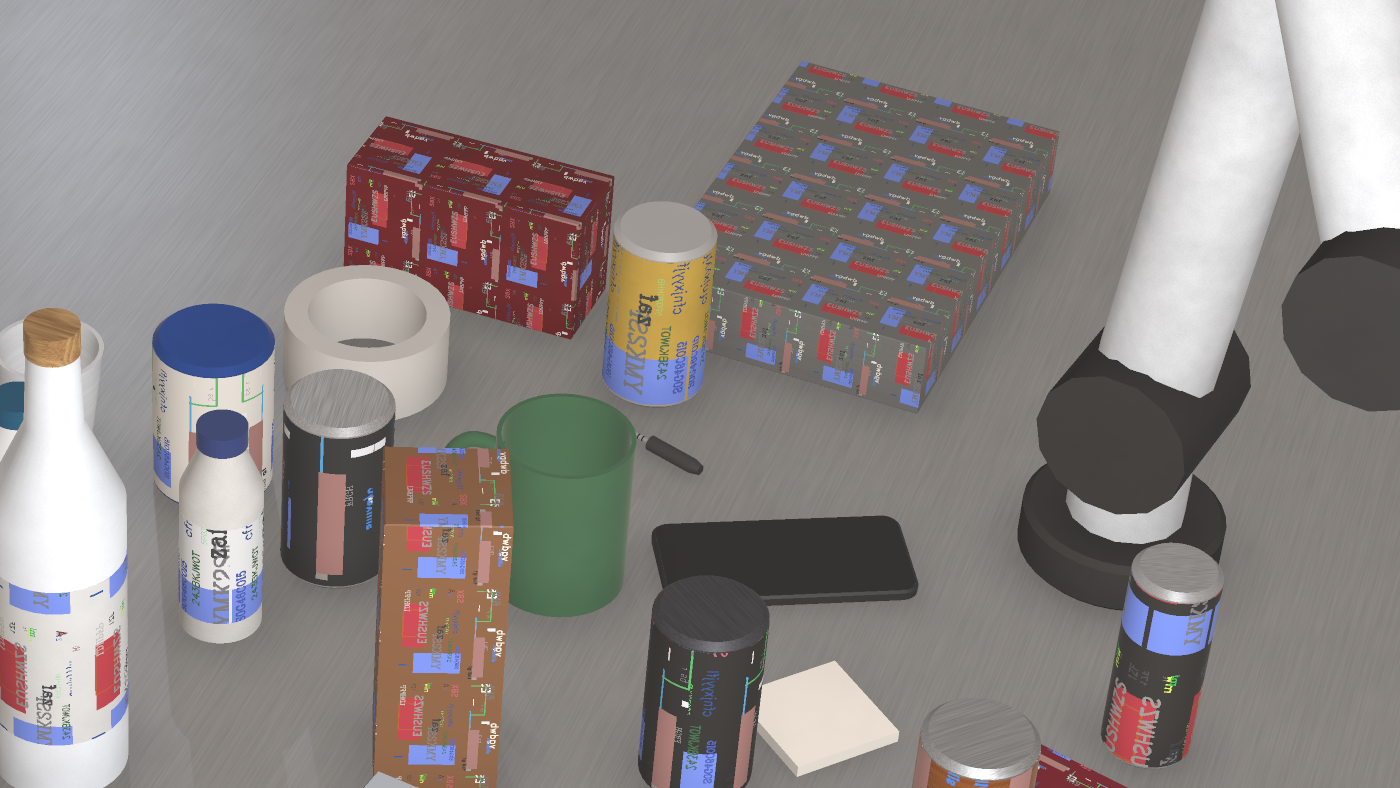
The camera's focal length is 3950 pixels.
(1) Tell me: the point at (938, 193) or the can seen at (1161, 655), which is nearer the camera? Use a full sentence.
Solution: For the point at (938, 193) versus the can seen at (1161, 655), closer to the camera is the can seen at (1161, 655).
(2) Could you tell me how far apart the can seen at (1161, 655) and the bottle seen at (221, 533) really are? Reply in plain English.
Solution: Straight-line distance, the can seen at (1161, 655) to the bottle seen at (221, 533): 0.55 meters.
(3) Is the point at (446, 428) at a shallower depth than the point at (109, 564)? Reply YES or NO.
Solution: NO
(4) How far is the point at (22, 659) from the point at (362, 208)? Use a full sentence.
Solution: The 3D distance between the point at (22, 659) and the point at (362, 208) comes to 0.54 meters.
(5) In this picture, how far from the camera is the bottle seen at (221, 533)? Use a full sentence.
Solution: The range from the camera to the bottle seen at (221, 533) is 2.28 meters.
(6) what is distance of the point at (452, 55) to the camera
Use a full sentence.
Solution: The distance between the lens and the point at (452, 55) is 2.88 meters.
